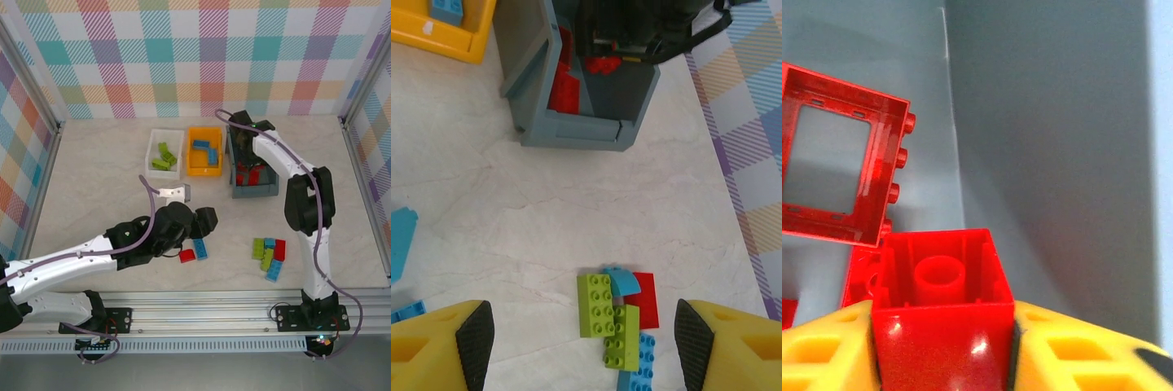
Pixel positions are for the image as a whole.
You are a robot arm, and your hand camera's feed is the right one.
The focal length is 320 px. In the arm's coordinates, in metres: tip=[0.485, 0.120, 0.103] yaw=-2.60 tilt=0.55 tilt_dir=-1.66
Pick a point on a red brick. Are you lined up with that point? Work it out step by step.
Red brick: at (943, 285)
Where the gripper would land: (942, 317)
Offset right in the image ≈ -0.004 m
Offset up in the image ≈ 0.013 m
Image right, in the arm's axes = (cos(yaw), sin(yaw)) = (cos(-2.60), sin(-2.60)) = (-0.857, -0.516)
Image up, in the arm's axes = (-sin(yaw), cos(yaw)) = (0.516, -0.857)
Move = offset right · image right + offset up · image up = -0.004 · (-0.857, -0.516) + 0.013 · (0.516, -0.857) = (0.010, -0.009) m
New position = tip + move = (0.485, 0.120) + (0.010, -0.009) = (0.495, 0.111) m
Length of the move = √(0.010² + (-0.009)²) = 0.013 m
Lined up (within 0.02 m)? 0.013 < 0.02, so yes
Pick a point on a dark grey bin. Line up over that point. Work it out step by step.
Dark grey bin: at (1047, 122)
Where the gripper would land: (942, 317)
Offset right in the image ≈ 0.040 m
Offset up in the image ≈ 0.059 m
Image right, in the arm's axes = (cos(yaw), sin(yaw)) = (cos(-2.60), sin(-2.60)) = (-0.857, -0.516)
Image up, in the arm's axes = (-sin(yaw), cos(yaw)) = (0.516, -0.857)
Move = offset right · image right + offset up · image up = 0.040 · (-0.857, -0.516) + 0.059 · (0.516, -0.857) = (-0.004, -0.071) m
New position = tip + move = (0.485, 0.120) + (-0.004, -0.071) = (0.481, 0.049) m
Length of the move = √((-0.004)² + (-0.071)²) = 0.071 m
Already lined up (within 0.02 m)? 0.071 ≥ 0.02, so no
